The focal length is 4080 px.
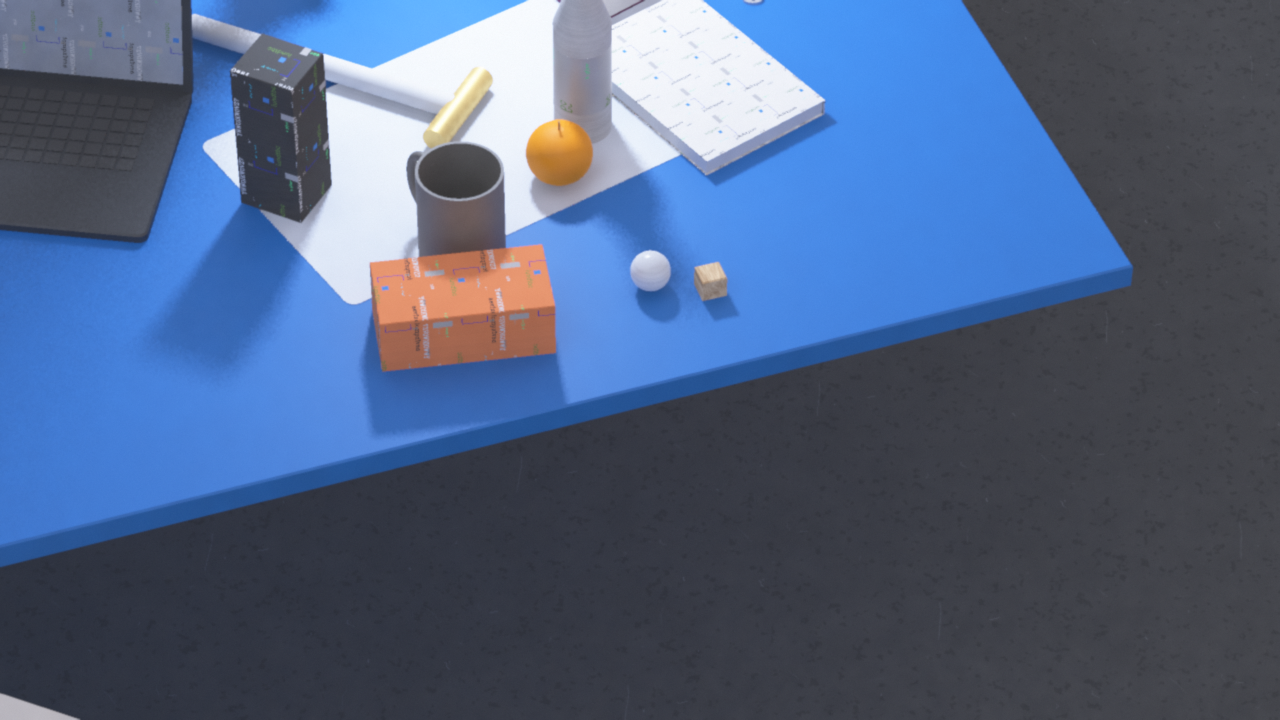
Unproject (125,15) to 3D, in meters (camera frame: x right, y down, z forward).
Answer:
(-0.527, -0.353, 4.172)

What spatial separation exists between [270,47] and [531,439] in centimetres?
98.4

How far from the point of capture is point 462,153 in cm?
401.4

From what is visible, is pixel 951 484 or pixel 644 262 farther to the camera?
pixel 951 484

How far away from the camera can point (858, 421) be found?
489.9 cm

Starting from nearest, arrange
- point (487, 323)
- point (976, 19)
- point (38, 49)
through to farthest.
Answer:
point (487, 323), point (38, 49), point (976, 19)

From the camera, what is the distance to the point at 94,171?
13.523 feet

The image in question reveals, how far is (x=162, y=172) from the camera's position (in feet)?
13.521

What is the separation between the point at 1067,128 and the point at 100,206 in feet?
5.343

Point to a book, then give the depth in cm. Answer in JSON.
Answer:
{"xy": [705, 83], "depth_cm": 421.2}

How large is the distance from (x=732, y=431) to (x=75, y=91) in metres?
1.035

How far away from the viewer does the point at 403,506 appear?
479.5 centimetres

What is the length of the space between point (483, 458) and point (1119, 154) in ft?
3.192

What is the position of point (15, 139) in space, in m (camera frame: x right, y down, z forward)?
(-0.637, -0.225, 4.154)

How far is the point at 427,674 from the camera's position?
4.609 meters

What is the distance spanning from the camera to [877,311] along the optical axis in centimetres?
400.0

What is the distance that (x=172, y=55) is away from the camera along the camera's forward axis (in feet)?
13.744
